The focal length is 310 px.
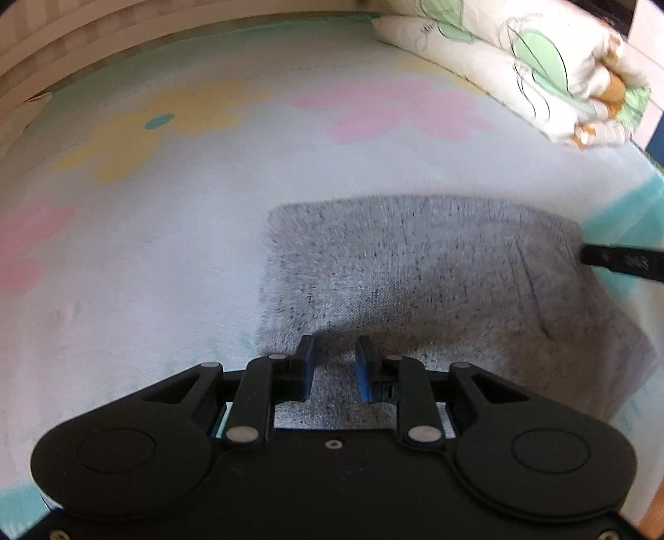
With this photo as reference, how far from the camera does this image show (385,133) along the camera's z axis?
1.251ft

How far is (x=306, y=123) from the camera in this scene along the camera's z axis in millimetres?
391

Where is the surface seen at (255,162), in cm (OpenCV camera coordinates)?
(-9.2, -12.4, 33.4)

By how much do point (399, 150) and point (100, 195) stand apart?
0.382 m

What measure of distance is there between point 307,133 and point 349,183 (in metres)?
0.119

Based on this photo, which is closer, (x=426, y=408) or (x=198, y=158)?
(x=426, y=408)

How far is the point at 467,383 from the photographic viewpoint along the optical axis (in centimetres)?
8.1

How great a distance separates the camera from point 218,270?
24.0 cm

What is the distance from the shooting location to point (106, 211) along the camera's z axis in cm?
28.2

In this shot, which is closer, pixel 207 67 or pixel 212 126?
pixel 212 126

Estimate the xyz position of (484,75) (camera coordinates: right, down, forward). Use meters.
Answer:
(0.305, -0.402, 0.496)

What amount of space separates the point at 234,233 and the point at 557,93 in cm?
57.8

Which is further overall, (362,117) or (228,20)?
(228,20)

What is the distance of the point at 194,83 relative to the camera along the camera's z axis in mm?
504

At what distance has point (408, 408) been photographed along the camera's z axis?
0.232ft

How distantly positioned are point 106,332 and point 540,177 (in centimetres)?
52.2

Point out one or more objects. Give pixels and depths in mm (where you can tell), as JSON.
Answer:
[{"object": "flower-print sheet", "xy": [166, 249], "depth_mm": 251}, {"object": "grey pants", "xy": [415, 283]}]

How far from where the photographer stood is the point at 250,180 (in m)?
0.312
